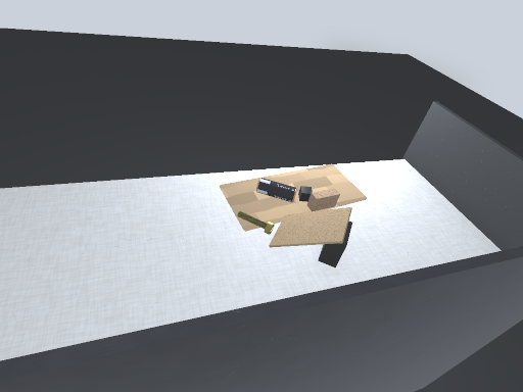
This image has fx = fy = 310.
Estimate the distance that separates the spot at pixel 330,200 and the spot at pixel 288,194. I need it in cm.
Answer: ~14 centimetres
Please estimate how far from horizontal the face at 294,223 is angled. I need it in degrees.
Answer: ~35°
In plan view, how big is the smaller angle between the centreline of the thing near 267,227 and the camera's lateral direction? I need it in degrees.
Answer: ~26°
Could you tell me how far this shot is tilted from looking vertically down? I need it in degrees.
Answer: ~49°
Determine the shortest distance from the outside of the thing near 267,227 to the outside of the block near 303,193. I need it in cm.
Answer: ~17 centimetres
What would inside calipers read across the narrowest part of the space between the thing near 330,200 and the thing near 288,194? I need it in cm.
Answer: ~5 centimetres
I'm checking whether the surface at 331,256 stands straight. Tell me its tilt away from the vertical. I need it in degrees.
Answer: ~0°
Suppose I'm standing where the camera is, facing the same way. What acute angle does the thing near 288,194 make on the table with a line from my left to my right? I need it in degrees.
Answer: ~15°
